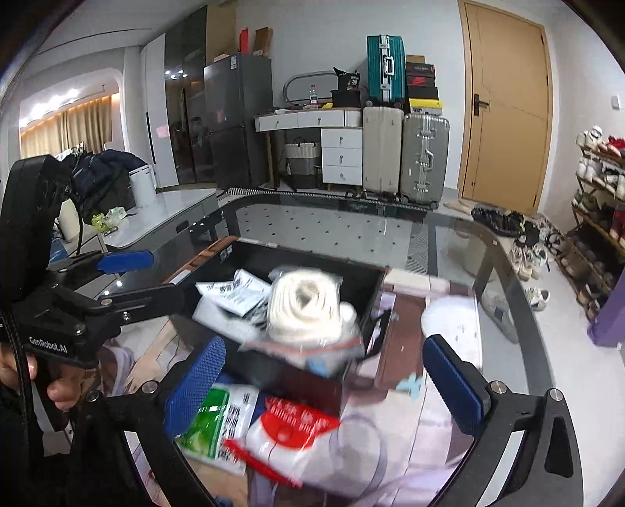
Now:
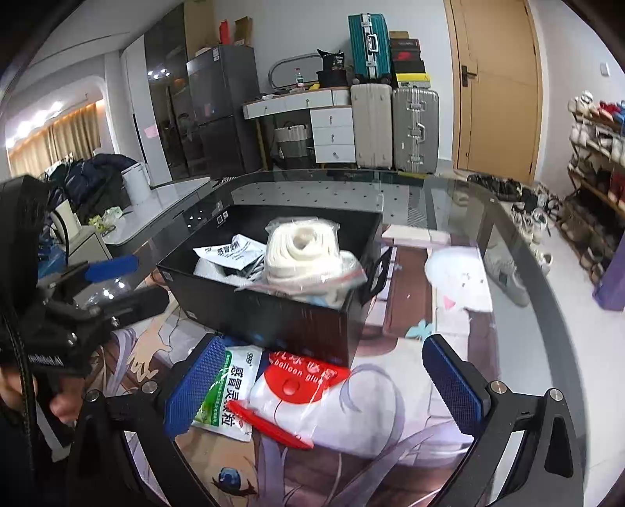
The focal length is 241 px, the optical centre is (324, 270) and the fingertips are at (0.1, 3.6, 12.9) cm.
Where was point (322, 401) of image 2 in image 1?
[312, 448]
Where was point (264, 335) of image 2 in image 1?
[262, 381]
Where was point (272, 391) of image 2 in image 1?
[267, 436]
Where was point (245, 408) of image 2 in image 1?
[240, 448]
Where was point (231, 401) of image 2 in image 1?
[228, 440]
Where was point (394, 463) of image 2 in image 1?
[374, 503]
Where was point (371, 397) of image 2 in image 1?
[357, 446]
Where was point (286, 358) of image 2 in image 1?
[281, 406]
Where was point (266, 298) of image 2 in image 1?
[266, 358]
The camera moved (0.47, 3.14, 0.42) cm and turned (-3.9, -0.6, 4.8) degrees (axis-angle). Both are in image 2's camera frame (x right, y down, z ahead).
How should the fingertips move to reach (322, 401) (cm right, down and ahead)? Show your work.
Match in image 1: (312, 448)
Lens distortion: too large to triangulate
Depth by eye ≈ 15.3 cm
Right of the camera ≈ -0.1 cm
Down from the camera ≈ 9.4 cm
Offset = (right, down, depth) − fingertips = (-0.1, 9.4, 15.3) − (0.1, 3.6, 12.9) = (-0.2, 5.8, 2.4) cm
If I closed now, would that point be between the fingertips? no
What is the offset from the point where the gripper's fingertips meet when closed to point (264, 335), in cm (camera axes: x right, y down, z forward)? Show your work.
Match in image 1: (262, 381)
Lens distortion: too large to triangulate
Depth by eye ≈ 17.4 cm
Right of the camera ≈ -4.5 cm
Down from the camera ≈ 5.0 cm
Offset = (right, down, depth) − fingertips = (-4.5, 5.0, 17.4) − (0.1, 3.6, 12.9) = (-4.6, 1.4, 4.5) cm
If I closed now, would that point be between the fingertips? no
